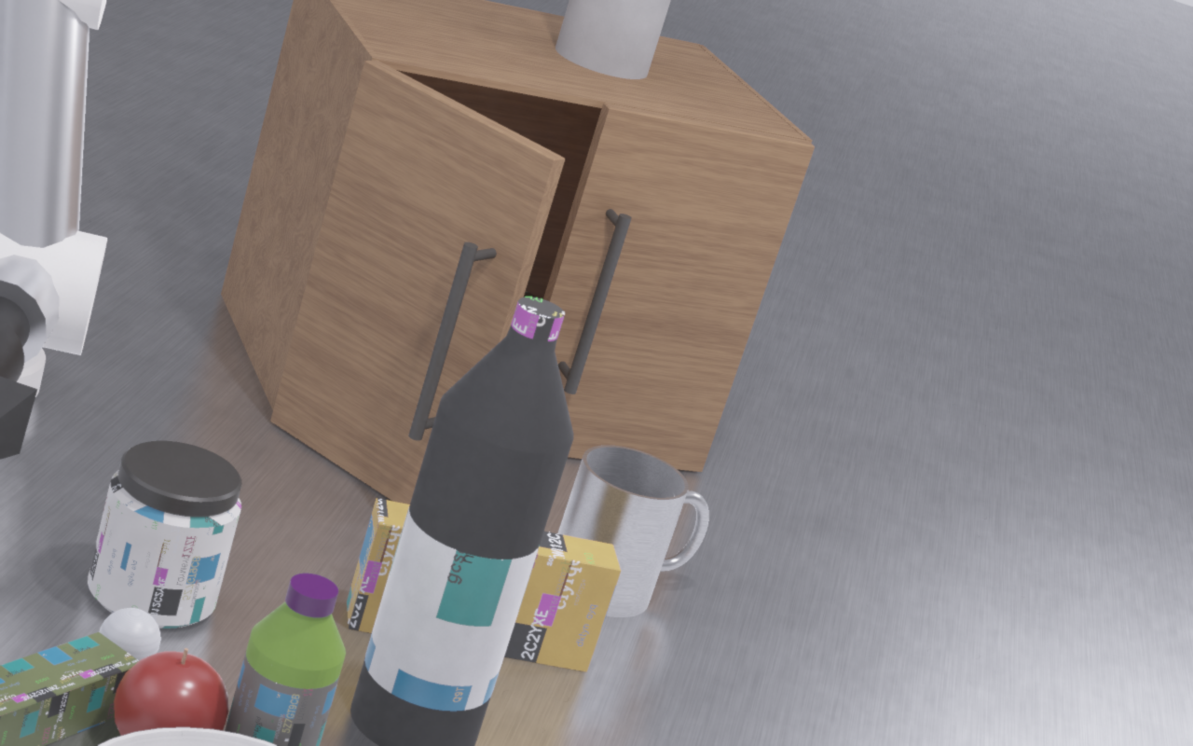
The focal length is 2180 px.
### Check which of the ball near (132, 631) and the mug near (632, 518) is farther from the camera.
mug

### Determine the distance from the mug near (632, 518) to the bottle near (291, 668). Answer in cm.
41

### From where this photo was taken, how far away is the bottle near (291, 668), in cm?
131

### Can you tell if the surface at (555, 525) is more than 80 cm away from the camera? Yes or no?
yes

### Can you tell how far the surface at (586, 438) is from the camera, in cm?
193

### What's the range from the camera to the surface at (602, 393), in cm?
191

